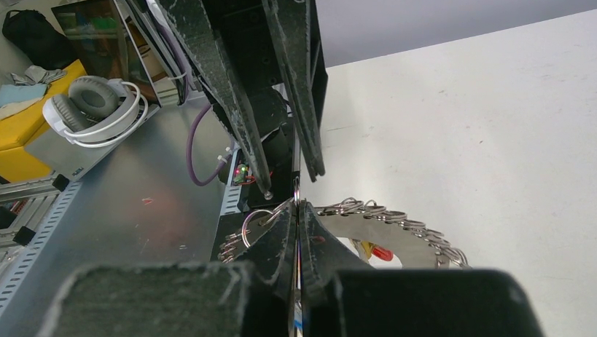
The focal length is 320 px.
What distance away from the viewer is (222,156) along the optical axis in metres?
0.584

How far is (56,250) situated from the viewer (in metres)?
0.533

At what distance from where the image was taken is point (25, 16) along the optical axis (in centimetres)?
222.2

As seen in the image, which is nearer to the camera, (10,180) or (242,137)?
(242,137)

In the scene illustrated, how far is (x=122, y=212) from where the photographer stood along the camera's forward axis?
1.809ft

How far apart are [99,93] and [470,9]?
83.6 centimetres

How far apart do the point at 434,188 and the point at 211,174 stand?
36.0cm

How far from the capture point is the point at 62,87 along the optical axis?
220.3cm

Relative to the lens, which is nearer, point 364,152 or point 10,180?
point 364,152

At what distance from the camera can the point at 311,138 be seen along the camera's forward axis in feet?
0.479

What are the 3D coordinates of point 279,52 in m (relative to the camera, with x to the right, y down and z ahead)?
(-0.009, -0.053, 0.145)

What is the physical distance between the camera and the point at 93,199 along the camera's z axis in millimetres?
600

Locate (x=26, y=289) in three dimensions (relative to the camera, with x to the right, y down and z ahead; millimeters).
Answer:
(-427, 190, 493)

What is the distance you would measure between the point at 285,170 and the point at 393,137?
181mm

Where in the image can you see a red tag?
(382,252)

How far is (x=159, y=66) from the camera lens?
2.453 ft

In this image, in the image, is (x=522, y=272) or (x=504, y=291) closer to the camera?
(x=504, y=291)

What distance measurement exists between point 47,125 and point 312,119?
250.6cm
